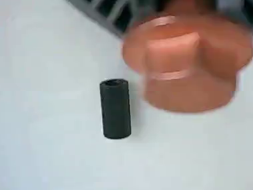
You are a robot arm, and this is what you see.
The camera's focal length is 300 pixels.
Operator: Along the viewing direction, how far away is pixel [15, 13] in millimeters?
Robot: 397 millimetres.
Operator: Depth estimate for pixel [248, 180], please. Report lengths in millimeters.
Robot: 420 millimetres.
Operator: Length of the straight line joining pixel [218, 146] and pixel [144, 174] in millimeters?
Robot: 116 millimetres.
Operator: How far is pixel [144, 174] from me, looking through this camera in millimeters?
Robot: 381 millimetres.
